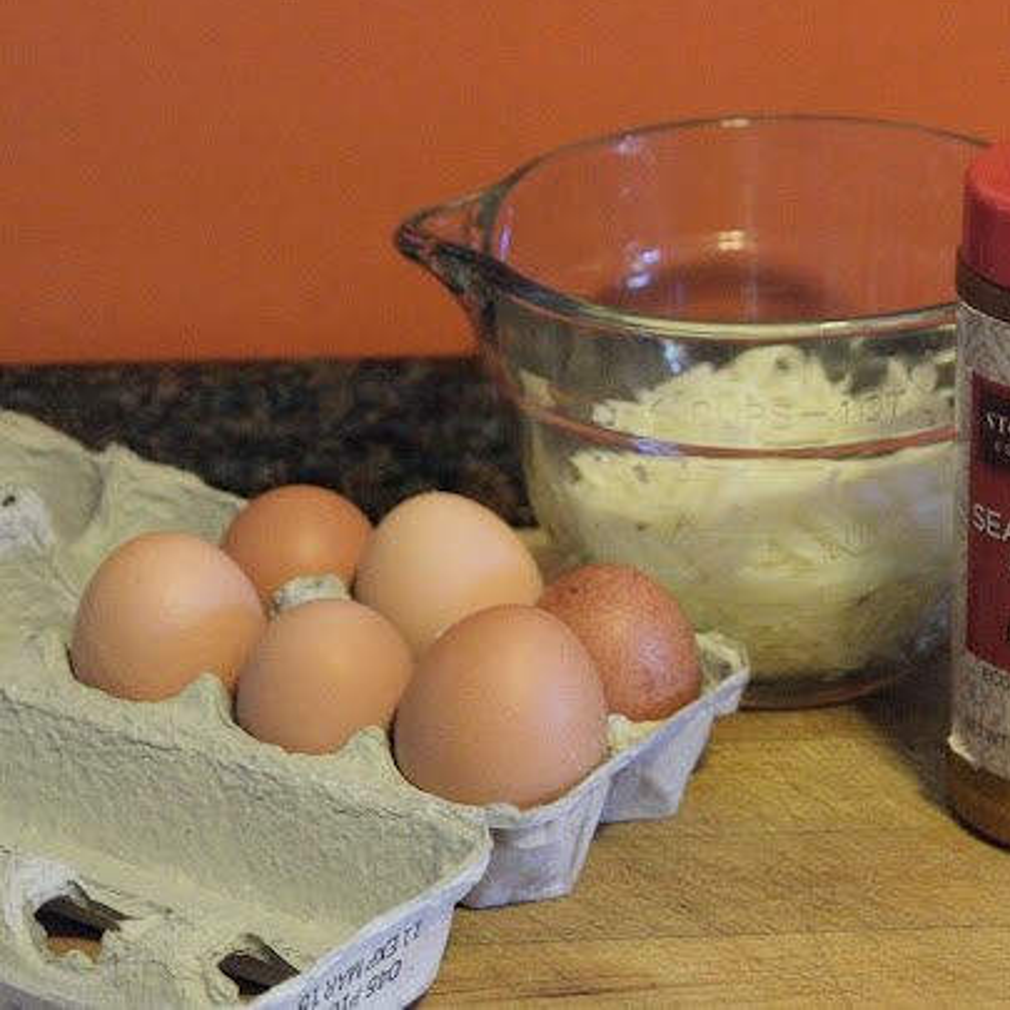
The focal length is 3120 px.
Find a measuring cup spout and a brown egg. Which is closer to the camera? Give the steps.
Measuring cup spout: pixel (450, 245), depth ≈ 81.6 cm
Brown egg: pixel (502, 711), depth ≈ 73.2 cm
Depths: 73.2 < 81.6
Answer: brown egg
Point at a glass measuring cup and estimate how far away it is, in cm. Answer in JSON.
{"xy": [736, 375], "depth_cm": 80.7}
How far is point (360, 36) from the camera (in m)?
0.90
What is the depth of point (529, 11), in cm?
90.0
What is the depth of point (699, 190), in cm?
91.3
